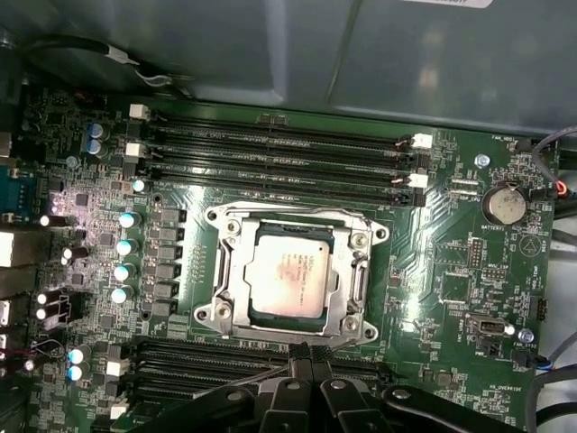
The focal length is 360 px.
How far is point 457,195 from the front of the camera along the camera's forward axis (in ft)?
0.652

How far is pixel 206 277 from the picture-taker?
20.0 centimetres

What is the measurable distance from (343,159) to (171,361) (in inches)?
5.76

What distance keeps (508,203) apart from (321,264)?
107 mm

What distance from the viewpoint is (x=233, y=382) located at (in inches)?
7.72

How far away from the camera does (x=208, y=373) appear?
7.74 inches

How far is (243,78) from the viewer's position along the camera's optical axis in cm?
17.6

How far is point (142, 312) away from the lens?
20.0cm

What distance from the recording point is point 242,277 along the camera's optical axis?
193 millimetres

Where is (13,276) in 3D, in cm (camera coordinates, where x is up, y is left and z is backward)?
(-2.9, 14.3, -18.3)

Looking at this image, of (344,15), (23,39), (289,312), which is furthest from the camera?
(289,312)

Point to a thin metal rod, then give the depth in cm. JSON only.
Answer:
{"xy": [257, 374], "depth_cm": 19.1}

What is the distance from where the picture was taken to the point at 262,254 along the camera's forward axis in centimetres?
19.2

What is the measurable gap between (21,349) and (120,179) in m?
0.110

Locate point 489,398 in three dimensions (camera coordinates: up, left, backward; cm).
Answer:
(-10.0, -11.4, -19.9)

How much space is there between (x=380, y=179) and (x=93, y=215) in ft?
0.532

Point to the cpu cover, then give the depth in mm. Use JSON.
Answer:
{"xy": [236, 280], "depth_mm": 193}

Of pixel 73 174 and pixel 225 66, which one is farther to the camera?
pixel 73 174
